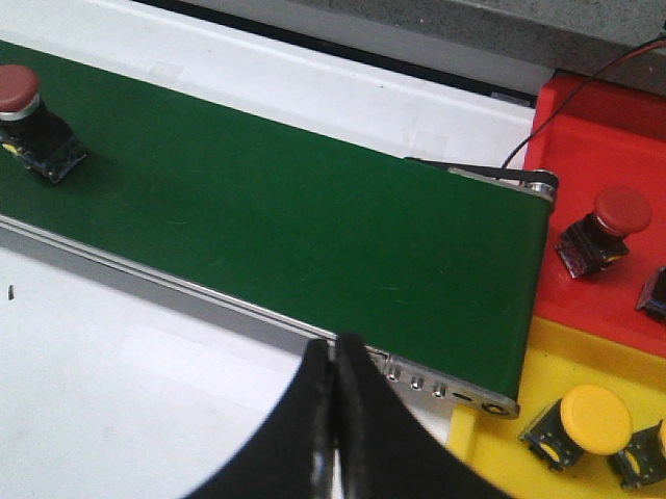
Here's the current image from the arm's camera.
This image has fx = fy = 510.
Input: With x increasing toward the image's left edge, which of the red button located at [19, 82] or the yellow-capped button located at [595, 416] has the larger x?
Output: the red button
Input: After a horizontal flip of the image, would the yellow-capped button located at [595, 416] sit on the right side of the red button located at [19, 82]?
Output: no
